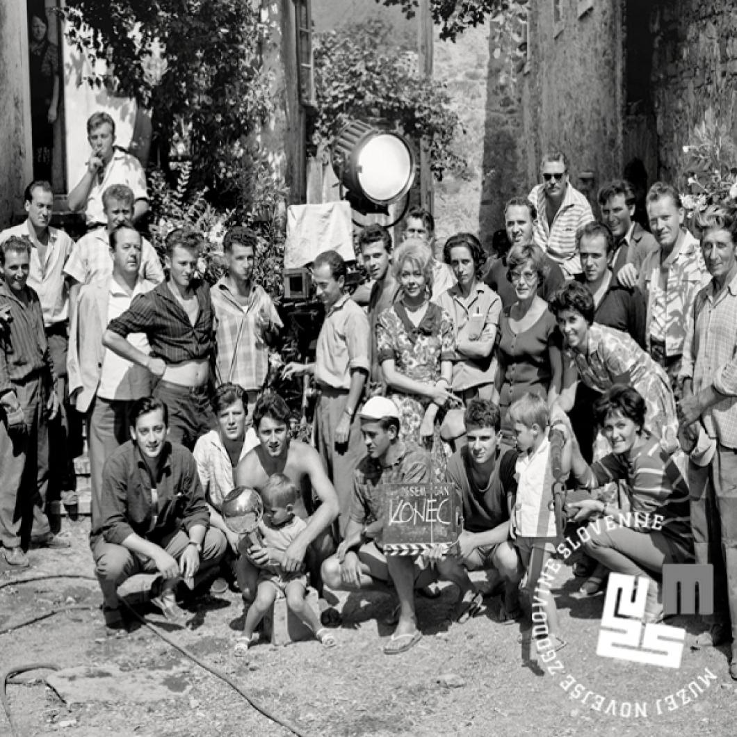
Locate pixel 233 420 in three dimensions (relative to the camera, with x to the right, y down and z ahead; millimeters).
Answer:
(-711, 278, 6352)

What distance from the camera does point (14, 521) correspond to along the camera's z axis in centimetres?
712

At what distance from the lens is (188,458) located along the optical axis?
6188 mm

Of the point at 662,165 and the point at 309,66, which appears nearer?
the point at 662,165

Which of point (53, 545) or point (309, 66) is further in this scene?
point (309, 66)

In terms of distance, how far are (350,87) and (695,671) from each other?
12.4m

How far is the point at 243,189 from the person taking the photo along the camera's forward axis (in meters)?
10.3

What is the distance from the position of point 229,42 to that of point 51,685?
654 centimetres

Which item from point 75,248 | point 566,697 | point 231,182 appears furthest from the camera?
point 231,182

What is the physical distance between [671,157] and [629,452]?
207 inches

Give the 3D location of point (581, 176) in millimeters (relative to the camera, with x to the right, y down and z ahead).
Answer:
(2191, -1977, 12352)

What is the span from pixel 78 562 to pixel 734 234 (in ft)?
13.7

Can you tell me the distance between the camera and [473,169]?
60.3 feet

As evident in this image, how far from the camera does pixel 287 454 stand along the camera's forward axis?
6.05 metres

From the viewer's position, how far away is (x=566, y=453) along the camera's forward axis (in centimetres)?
560

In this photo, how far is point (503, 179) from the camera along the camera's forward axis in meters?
18.2

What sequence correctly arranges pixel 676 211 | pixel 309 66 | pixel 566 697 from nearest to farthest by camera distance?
1. pixel 566 697
2. pixel 676 211
3. pixel 309 66

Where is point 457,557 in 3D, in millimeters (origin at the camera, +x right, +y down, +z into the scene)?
(420, 892, 5652)

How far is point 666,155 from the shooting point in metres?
10.2

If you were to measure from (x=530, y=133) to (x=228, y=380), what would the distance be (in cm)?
1061

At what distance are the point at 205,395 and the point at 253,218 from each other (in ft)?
11.3

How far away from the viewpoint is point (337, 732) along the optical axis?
481 centimetres

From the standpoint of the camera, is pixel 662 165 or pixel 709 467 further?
pixel 662 165
